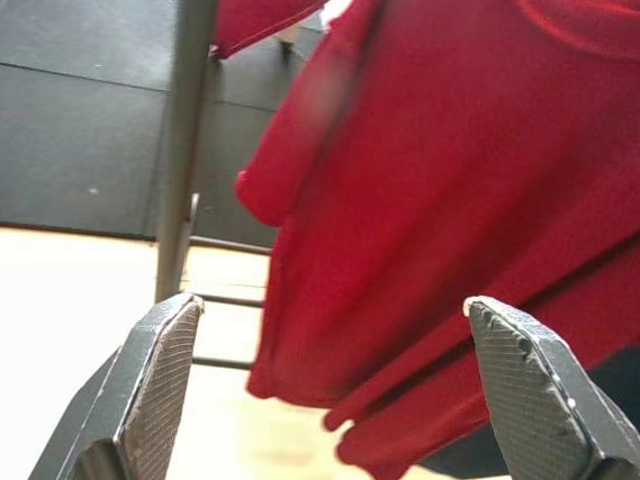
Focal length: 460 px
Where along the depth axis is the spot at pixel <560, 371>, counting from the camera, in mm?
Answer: Close to 80 mm.
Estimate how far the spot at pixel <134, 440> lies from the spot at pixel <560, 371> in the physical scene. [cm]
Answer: Best guess: 7.2 cm.
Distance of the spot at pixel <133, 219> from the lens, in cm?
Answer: 94.6 cm.
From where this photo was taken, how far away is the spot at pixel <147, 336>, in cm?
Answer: I'd say 8.4 cm.
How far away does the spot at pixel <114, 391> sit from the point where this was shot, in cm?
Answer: Roughly 7.3 cm.
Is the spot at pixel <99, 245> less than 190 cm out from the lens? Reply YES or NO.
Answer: YES
